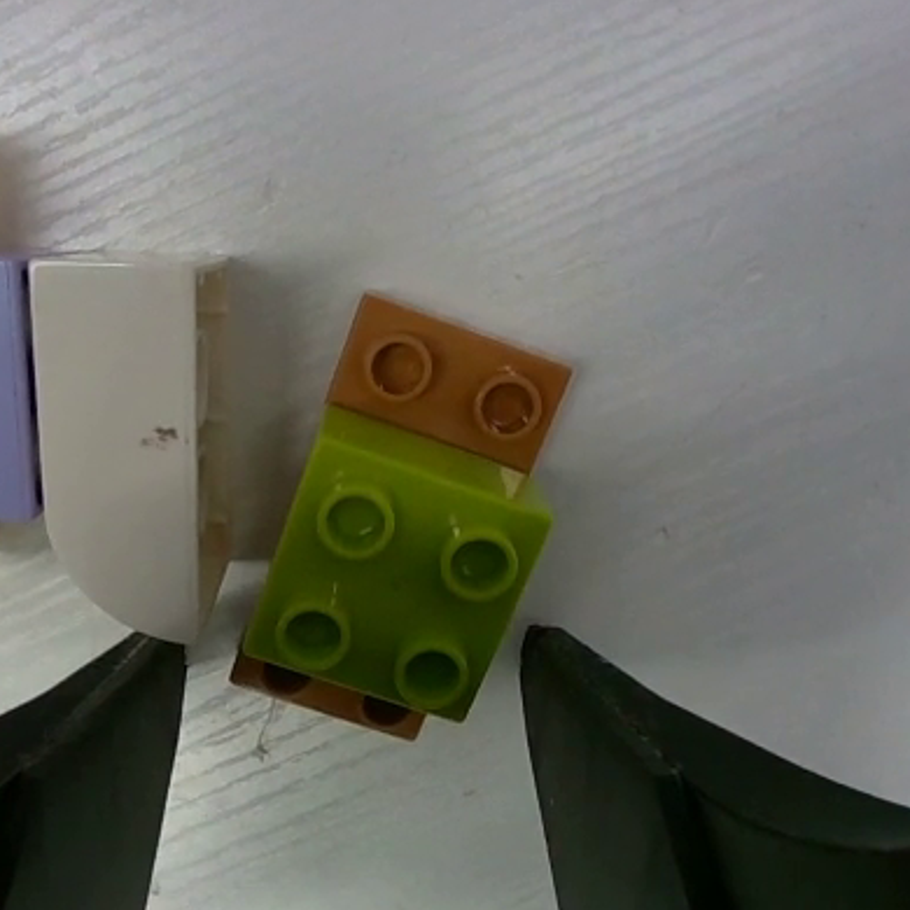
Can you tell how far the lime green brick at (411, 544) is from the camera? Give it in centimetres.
Around 11 cm.
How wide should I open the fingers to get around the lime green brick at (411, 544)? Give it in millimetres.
It's about 31 mm across.
